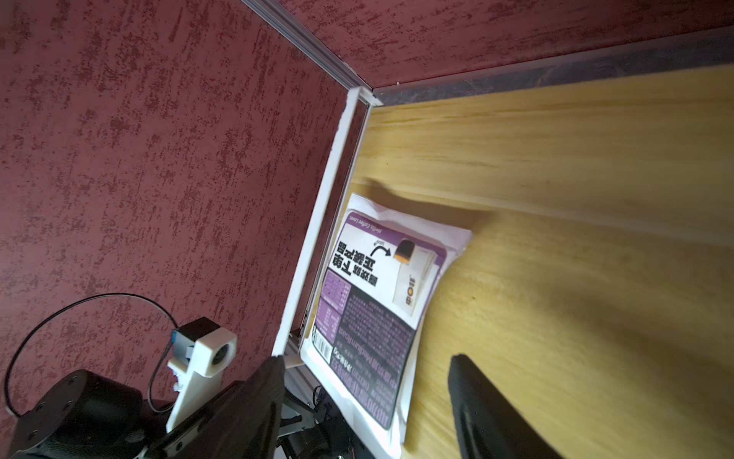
Guess how far point column 312, row 414 is from the lens.
1: 15 centimetres
2: 27 centimetres
2
Guess how far point column 149, row 304 is from the lens.
1: 93 centimetres
2: 18 centimetres
3: 31 centimetres
4: 54 centimetres
4
Guess how far the bagged coffee beans at column 377, row 302 is from the lens.
1: 8 centimetres
2: 15 centimetres
3: 4 centimetres
4: 2 centimetres
2
Guess how far the shelf at column 556, row 238 is from the lens.
1: 11 centimetres
2: 19 centimetres
3: 56 centimetres
4: 32 centimetres
1
Guess how far point column 466, row 285 is from the lens.
1: 62 centimetres
2: 29 centimetres
3: 13 centimetres
3
Guess how far point column 413, row 24 is from the lens.
1: 27 centimetres
2: 159 centimetres
3: 49 centimetres
4: 88 centimetres
3
